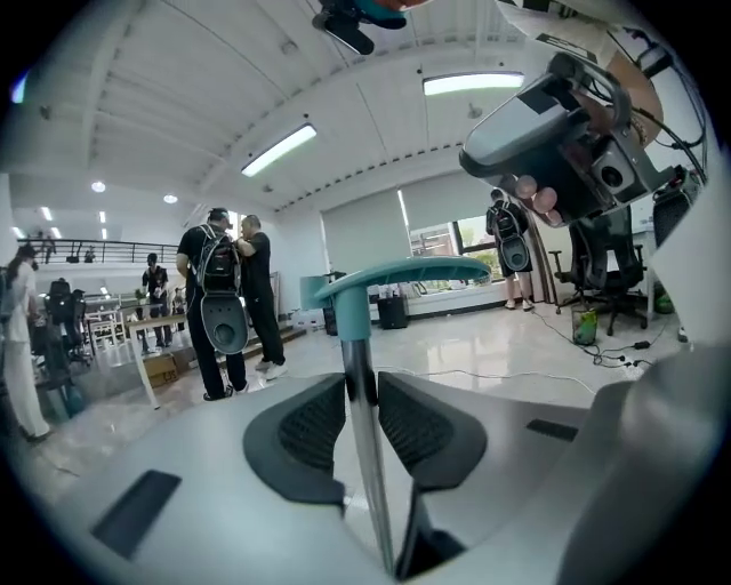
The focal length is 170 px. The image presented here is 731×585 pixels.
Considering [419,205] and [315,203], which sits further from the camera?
[315,203]

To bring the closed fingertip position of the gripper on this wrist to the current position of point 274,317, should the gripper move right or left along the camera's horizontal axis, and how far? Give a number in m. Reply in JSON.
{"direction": "left", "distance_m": 0.887}

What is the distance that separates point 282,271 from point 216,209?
2723 millimetres

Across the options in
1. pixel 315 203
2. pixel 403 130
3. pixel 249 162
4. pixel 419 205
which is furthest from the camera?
pixel 315 203

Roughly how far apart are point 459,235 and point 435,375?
8.983ft

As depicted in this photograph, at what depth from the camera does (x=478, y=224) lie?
2818mm

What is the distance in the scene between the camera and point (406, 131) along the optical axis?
82.66 inches

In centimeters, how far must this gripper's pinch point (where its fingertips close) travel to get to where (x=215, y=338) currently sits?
136.6

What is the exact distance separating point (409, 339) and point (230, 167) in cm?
356.3

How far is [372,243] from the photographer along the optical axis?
333.5 cm

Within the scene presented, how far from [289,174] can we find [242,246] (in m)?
2.125

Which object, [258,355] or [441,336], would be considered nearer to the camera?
[441,336]

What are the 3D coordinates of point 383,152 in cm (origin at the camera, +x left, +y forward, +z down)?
(-31.7, 254.8, -240.4)

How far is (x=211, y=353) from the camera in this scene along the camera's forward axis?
1001 millimetres

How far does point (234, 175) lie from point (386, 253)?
304.4 centimetres

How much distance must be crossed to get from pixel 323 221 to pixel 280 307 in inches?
89.42

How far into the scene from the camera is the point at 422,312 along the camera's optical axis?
2946 millimetres

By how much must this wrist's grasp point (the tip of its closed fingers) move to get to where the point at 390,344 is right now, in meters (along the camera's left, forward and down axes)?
(-0.289, 1.875, 0.598)

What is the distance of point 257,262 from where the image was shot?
57.02 inches

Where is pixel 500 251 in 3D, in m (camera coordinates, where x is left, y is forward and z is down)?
(-2.034, 2.171, -0.568)

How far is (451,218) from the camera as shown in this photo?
2902 millimetres

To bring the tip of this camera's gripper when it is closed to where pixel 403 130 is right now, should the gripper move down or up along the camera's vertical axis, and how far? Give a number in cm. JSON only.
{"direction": "up", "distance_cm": 250.6}

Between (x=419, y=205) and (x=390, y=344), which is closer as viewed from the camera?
(x=390, y=344)

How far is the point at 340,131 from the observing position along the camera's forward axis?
6.409 ft

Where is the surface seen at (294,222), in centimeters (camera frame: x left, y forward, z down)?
(164.9, 370.6, -157.4)

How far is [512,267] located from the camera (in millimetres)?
1924

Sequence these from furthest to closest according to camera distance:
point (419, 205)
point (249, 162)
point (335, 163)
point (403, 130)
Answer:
point (419, 205), point (335, 163), point (403, 130), point (249, 162)
